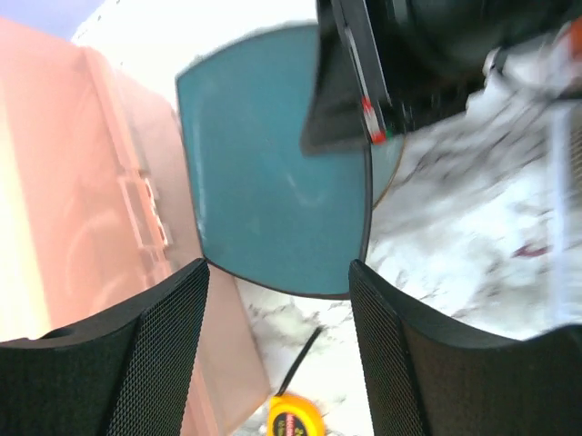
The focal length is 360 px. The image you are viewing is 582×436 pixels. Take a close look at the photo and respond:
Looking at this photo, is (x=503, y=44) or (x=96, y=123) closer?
(x=503, y=44)

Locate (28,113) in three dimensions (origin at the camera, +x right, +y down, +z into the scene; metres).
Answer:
(-0.213, -0.088, 0.283)

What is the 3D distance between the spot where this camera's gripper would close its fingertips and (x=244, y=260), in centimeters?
15.5

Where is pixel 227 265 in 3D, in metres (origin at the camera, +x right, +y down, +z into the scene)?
(-0.058, 0.038, 0.316)

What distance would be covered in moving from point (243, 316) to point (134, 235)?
150 mm

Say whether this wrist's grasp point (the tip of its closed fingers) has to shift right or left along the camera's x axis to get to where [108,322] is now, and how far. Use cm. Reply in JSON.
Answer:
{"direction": "left", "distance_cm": 3.7}

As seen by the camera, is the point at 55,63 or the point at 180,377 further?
the point at 55,63

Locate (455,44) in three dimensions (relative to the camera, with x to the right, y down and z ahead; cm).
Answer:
(6.0, -6.7, 13.2)

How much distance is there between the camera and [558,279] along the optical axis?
0.881 ft

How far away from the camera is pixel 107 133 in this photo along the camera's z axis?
1.083 feet

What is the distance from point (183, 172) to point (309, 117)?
224mm

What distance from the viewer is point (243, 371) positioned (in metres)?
0.340

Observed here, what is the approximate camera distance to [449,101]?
167mm

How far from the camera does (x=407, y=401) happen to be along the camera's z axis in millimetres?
75

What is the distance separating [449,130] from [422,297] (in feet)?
0.488

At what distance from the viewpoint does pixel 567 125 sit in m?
0.271

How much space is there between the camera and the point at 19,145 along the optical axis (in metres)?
0.268

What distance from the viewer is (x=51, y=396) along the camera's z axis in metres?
0.057

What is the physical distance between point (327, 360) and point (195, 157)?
230mm

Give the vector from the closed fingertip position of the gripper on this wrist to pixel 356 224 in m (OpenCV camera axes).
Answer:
(0.046, -0.017, 0.076)

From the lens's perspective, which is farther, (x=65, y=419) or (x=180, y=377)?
(x=180, y=377)

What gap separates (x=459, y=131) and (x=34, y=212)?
0.342 meters

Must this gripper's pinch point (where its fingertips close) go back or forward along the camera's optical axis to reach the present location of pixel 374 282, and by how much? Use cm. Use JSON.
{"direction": "back", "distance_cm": 3.5}

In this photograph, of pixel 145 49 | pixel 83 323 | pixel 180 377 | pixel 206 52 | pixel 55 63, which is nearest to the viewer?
pixel 83 323

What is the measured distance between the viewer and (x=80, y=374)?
6.2 centimetres

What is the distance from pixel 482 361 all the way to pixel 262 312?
0.358m

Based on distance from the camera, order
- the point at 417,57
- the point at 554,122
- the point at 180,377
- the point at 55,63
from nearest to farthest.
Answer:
the point at 180,377 < the point at 417,57 < the point at 554,122 < the point at 55,63
